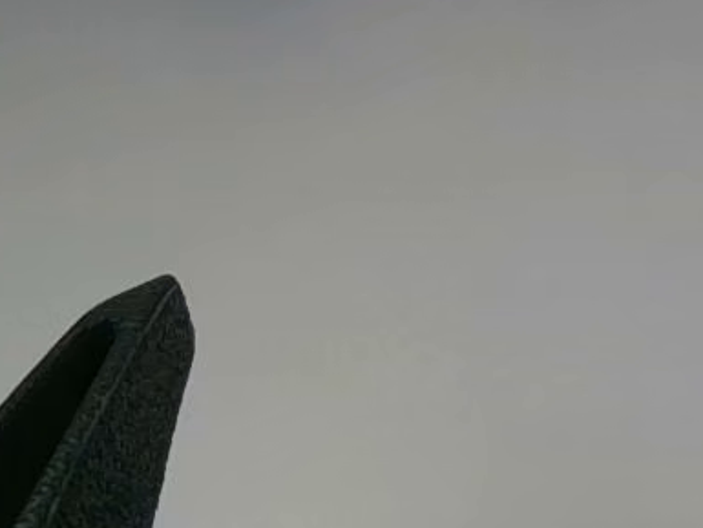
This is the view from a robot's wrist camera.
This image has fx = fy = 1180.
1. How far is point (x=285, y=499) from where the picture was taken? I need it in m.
0.276m.
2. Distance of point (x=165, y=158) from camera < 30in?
Yes.
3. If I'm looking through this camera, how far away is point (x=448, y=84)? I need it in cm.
41.7cm.
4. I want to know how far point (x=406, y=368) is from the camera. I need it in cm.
30.5cm.
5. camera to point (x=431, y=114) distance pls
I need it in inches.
15.8in.
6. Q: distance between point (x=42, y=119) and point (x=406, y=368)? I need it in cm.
18.9cm.
